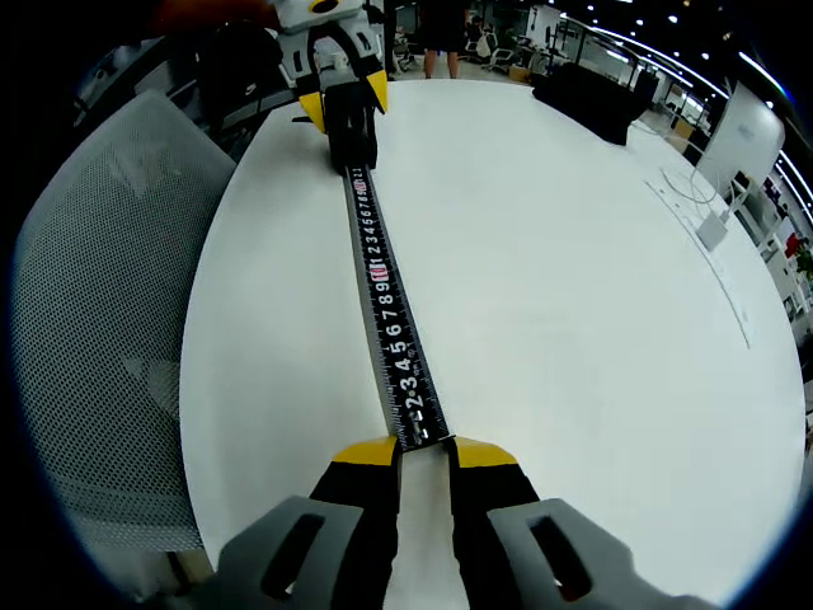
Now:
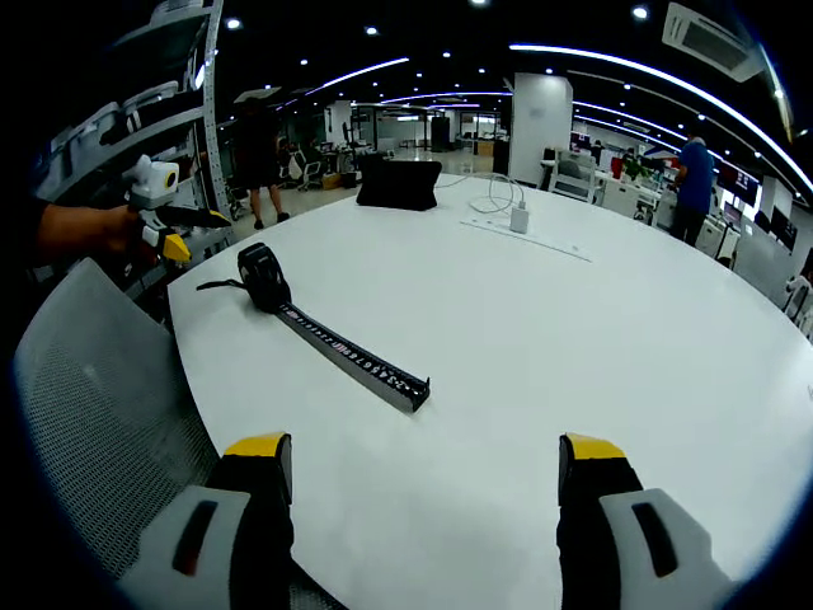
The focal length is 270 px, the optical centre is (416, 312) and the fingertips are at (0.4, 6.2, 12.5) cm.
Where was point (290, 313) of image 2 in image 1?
[358, 183]
